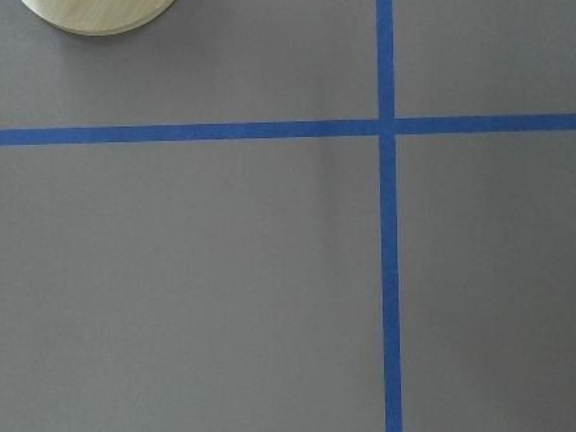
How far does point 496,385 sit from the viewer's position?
1.206 feet

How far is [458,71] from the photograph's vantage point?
0.38 meters

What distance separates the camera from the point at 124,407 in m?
0.37

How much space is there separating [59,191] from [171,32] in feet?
0.40

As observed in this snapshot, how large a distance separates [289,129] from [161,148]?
8.0 cm

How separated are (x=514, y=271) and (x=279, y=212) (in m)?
0.14

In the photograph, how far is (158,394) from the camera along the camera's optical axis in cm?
36.9

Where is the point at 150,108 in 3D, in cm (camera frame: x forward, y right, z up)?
(37.9, -8.5, 6.6)

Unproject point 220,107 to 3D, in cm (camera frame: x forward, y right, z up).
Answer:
(37.9, -4.2, 6.7)

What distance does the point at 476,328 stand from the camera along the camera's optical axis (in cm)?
37.0

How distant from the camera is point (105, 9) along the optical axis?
370mm

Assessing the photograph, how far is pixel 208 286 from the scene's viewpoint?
372mm

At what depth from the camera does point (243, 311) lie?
371 mm

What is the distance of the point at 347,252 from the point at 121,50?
0.19 metres

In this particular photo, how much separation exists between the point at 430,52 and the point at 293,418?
23.7 centimetres

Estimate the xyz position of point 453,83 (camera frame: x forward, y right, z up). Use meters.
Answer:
(0.378, 0.099, 0.080)

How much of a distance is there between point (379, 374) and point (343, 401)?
0.03 meters

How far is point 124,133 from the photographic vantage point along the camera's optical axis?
0.38 meters
